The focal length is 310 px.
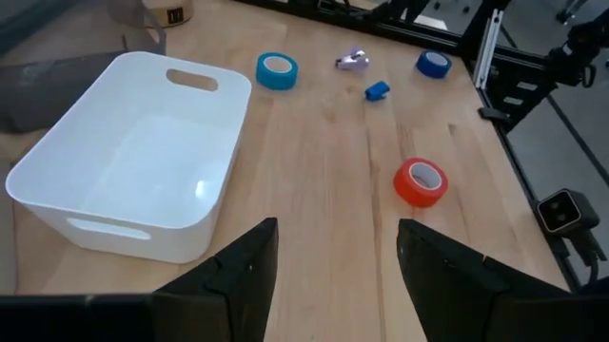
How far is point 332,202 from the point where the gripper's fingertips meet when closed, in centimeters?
24.5

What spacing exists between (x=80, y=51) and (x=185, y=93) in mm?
199

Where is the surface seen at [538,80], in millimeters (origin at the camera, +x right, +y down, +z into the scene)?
(523, -214, 690)

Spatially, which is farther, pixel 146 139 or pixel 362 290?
pixel 146 139

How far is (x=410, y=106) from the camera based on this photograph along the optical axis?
0.509m

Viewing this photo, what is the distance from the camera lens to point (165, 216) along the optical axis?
29.8 centimetres

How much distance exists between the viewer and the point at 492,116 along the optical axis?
531mm

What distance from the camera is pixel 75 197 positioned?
0.903 ft

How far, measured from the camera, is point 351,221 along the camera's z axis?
342 millimetres

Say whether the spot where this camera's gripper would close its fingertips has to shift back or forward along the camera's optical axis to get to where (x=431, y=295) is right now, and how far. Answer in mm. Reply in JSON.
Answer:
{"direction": "back", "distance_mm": 28}

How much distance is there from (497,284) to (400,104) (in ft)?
1.575

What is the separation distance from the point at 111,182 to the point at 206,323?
1.037 ft

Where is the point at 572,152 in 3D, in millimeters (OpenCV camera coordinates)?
(1829, -154, 2100)

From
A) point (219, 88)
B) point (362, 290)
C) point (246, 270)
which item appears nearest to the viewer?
point (246, 270)

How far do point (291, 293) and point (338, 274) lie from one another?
0.050 meters

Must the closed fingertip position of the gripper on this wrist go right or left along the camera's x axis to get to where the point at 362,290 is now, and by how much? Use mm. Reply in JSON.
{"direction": "right", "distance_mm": 43}

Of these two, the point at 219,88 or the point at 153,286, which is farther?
the point at 219,88

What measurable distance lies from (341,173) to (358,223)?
0.072 metres

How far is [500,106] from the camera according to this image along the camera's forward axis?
0.743 m

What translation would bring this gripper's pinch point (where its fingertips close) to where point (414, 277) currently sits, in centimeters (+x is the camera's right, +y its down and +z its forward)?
(2.2, 1.2, -1.8)

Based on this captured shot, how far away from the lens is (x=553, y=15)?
3.839 m

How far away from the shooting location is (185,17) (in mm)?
520

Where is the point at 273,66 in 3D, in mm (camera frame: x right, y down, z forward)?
(-50, -161, 460)

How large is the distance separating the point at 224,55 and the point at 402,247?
47.4 cm

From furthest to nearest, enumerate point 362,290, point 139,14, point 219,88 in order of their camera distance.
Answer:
point 139,14, point 219,88, point 362,290

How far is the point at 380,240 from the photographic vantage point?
0.335 metres
